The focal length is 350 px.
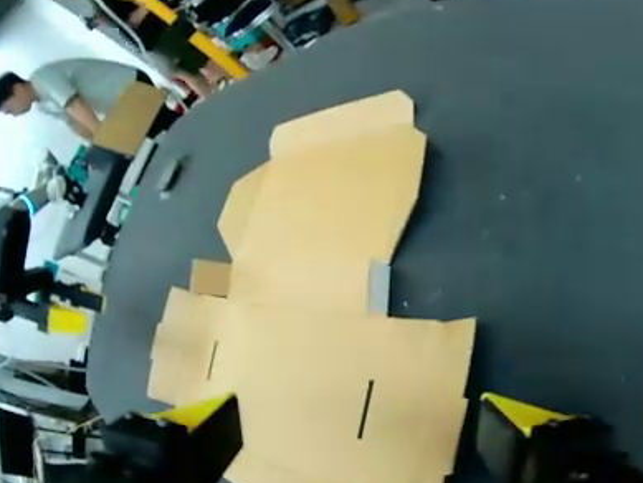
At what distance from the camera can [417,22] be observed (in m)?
0.384

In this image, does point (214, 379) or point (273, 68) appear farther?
point (273, 68)

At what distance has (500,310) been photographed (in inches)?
7.75

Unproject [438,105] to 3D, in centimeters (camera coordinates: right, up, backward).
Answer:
(10.9, 13.3, -30.0)

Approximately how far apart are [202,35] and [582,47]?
3.051 feet

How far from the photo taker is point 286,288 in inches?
12.50

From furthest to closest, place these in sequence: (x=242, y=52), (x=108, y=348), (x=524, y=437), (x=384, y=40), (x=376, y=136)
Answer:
(x=242, y=52), (x=108, y=348), (x=384, y=40), (x=376, y=136), (x=524, y=437)

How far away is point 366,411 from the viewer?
0.223 meters

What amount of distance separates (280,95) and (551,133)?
396mm

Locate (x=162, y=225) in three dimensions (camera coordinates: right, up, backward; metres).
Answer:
(-0.282, 0.031, -0.570)

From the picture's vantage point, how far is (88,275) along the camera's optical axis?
2.339 m

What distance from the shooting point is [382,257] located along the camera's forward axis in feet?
0.874

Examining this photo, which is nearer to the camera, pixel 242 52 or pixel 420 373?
pixel 420 373

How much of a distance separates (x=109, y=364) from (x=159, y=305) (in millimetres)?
213

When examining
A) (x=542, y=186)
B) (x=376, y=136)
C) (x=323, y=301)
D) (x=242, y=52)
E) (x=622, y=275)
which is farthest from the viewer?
(x=242, y=52)

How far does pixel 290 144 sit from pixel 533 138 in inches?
10.55

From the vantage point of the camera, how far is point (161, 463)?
0.199 feet

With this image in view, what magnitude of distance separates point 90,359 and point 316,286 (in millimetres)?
653

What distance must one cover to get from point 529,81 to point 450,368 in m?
0.256

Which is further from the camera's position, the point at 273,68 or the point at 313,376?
the point at 273,68

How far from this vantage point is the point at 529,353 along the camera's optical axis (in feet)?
0.570

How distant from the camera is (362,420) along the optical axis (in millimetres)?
221

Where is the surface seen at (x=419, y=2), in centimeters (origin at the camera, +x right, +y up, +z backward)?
(57.2, 154.2, -176.4)
